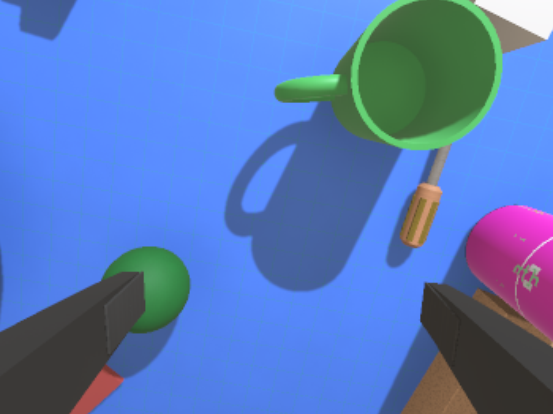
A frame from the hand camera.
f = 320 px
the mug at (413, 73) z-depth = 216 millimetres.
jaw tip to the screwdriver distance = 144 millimetres.
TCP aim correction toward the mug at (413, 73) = Right 85 millimetres, then up 98 millimetres.
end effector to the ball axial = 78 millimetres.
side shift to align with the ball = Left 80 millimetres.
